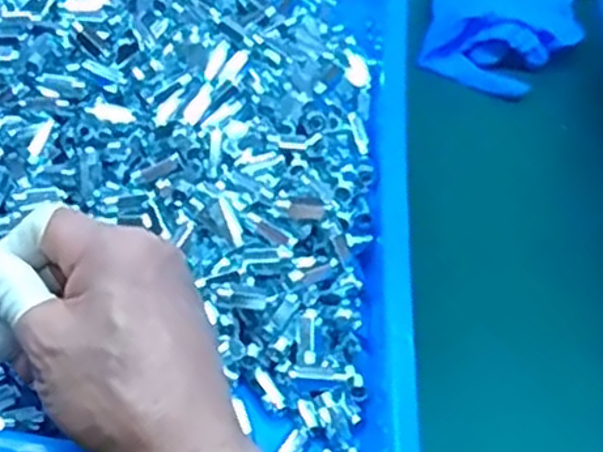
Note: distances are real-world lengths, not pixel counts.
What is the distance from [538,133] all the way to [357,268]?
19.8 cm

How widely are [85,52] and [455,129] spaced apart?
24.3cm

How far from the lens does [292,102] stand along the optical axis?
503 millimetres

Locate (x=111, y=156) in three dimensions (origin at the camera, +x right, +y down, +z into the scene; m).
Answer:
(-0.099, -0.037, 0.456)

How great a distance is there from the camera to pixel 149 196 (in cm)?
45.2

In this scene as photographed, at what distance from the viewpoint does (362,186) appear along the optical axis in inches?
19.45

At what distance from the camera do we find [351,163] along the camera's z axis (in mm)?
502

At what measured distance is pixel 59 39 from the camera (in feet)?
1.604

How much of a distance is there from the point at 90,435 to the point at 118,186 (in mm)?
185

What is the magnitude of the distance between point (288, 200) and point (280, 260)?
0.110 ft

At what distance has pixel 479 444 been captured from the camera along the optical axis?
436mm

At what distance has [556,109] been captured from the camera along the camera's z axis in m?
0.613

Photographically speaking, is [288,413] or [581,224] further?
[581,224]

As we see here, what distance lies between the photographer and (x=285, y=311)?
0.434 metres

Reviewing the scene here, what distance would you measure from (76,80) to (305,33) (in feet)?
0.523

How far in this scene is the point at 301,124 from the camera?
0.492 m

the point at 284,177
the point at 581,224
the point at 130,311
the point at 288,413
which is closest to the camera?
the point at 130,311

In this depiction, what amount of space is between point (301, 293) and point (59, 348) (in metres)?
0.158

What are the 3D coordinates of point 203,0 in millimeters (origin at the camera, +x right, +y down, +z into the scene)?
(-60, -132, 537)

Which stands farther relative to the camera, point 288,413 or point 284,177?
point 284,177

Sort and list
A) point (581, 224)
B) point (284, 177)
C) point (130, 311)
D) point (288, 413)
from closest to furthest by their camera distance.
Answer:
point (130, 311) → point (288, 413) → point (284, 177) → point (581, 224)

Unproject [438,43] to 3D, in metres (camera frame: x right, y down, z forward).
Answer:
(0.083, -0.116, 0.628)
